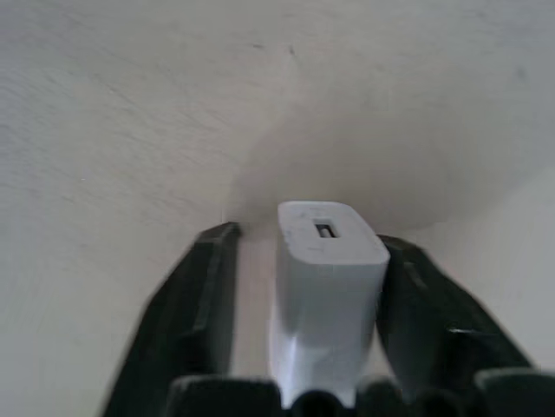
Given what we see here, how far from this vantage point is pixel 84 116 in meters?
0.091

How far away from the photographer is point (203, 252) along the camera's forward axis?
0.272 feet

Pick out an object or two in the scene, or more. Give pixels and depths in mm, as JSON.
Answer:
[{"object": "white charger", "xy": [329, 287], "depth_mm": 77}]

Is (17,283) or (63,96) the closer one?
(63,96)

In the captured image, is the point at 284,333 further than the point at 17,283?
No

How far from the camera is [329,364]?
0.277 feet

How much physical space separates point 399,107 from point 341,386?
7.7cm

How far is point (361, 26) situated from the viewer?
0.286ft

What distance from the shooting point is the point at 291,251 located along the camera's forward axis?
79mm

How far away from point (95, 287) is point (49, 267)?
0.052 feet

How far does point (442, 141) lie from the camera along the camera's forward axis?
102 mm

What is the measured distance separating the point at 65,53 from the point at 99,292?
75mm

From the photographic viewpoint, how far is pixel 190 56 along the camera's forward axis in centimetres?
8.7

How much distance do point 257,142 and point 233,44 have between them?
0.026 meters

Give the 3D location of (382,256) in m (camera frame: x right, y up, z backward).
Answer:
(0.025, -0.011, -0.079)

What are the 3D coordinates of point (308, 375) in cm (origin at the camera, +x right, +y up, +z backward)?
(0.9, -4.2, -8.5)

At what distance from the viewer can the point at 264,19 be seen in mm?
85
